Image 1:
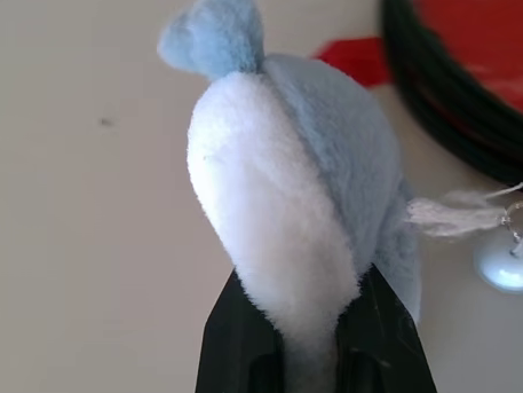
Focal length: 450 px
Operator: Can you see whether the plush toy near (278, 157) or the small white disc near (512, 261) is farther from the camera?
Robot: small white disc
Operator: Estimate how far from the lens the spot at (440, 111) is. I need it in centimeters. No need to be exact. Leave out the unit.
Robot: 18
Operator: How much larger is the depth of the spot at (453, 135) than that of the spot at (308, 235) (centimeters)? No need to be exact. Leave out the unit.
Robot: 9
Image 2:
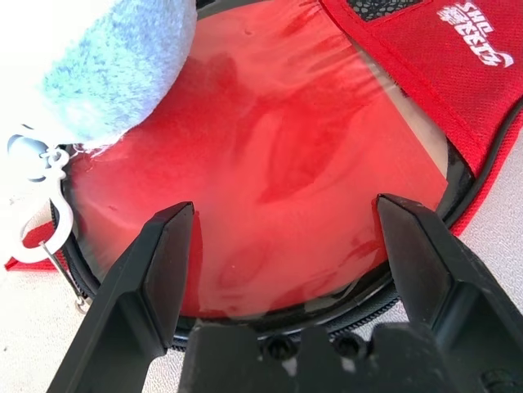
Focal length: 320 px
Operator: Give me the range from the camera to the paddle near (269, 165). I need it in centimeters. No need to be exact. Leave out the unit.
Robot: 14
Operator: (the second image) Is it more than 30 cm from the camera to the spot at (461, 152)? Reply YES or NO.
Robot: NO
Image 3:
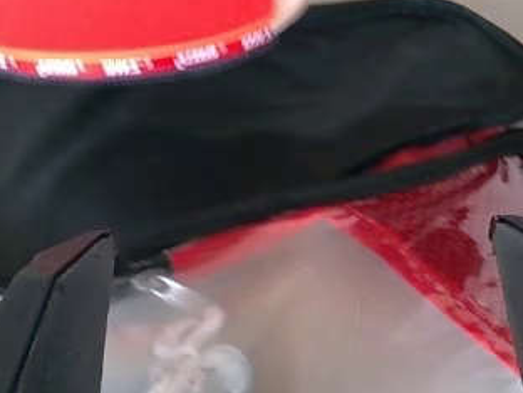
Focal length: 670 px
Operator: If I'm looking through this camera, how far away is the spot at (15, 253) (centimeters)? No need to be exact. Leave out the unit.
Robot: 26
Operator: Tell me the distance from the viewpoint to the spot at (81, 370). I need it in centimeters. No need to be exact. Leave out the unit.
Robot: 10
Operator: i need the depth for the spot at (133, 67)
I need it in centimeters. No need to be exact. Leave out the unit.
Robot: 27
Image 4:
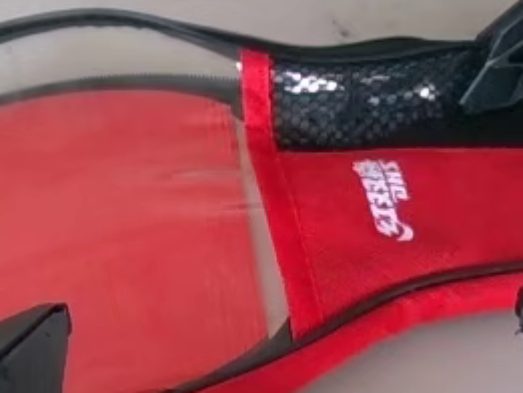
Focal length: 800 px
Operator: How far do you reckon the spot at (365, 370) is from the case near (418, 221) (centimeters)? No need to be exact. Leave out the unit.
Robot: 6
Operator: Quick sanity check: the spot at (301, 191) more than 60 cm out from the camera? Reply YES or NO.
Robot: NO
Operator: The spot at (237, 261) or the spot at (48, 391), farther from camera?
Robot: spot at (237, 261)
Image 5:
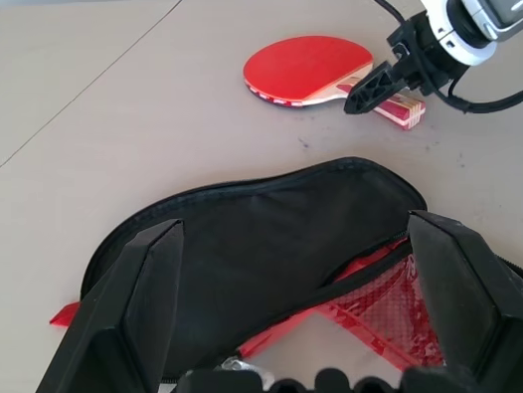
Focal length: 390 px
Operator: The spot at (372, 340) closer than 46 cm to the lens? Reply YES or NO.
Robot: YES
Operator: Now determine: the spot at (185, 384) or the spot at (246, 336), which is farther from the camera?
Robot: spot at (246, 336)
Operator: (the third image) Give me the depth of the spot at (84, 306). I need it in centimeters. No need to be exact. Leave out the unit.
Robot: 11
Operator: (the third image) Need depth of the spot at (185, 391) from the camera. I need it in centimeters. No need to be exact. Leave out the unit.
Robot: 22
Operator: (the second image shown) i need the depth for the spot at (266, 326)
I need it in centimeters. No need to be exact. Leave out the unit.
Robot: 12
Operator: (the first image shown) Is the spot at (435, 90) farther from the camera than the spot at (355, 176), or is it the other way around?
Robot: spot at (435, 90)
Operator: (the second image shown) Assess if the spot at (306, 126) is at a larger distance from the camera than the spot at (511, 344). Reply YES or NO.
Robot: YES
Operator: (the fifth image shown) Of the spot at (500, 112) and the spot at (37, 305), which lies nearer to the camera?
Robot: spot at (37, 305)
